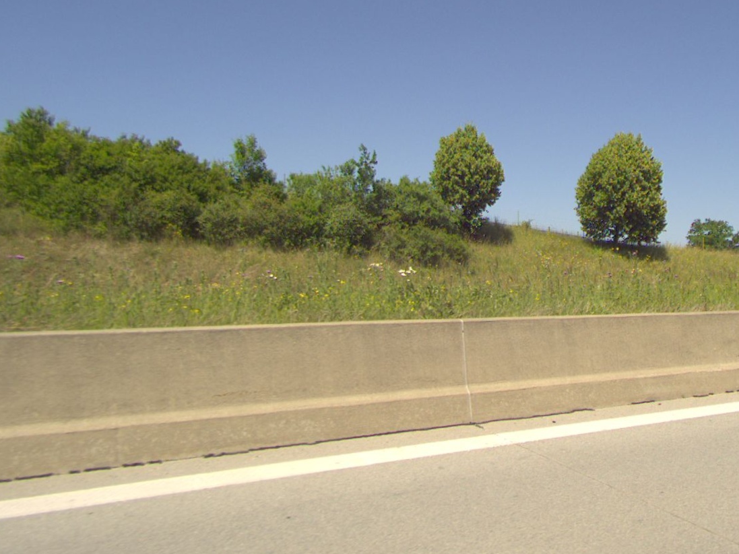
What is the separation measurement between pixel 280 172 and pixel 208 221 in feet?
31.4

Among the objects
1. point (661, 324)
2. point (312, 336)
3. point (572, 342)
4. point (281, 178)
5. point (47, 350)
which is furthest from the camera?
point (281, 178)

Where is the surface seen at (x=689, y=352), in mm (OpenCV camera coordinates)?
(3714, 851, 7262)

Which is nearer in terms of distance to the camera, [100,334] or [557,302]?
[100,334]

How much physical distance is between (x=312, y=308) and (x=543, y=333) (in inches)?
90.4

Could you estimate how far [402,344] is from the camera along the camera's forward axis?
5.98 m

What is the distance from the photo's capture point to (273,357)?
562 cm

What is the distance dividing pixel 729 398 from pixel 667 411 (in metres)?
1.08

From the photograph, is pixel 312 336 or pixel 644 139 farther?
pixel 644 139

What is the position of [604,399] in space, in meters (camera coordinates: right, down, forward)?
(2.44, 1.23, 6.65)

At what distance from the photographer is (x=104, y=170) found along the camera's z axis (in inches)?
1321

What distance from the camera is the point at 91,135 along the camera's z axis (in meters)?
34.8

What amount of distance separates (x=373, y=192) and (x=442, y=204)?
13.1 ft

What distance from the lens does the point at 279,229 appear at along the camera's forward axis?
3380 cm

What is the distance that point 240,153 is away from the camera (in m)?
36.5

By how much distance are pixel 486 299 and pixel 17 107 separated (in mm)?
32589

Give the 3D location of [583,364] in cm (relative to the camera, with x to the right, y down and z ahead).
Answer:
(224, 89, 671)

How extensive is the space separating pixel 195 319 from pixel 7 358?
4.10ft

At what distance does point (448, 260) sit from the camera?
117 feet

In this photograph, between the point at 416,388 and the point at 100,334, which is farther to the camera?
the point at 416,388

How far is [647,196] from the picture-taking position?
41301 mm

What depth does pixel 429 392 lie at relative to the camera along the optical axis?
236 inches

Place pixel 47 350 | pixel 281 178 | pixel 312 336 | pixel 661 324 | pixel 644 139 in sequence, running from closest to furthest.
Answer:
pixel 47 350, pixel 312 336, pixel 661 324, pixel 281 178, pixel 644 139
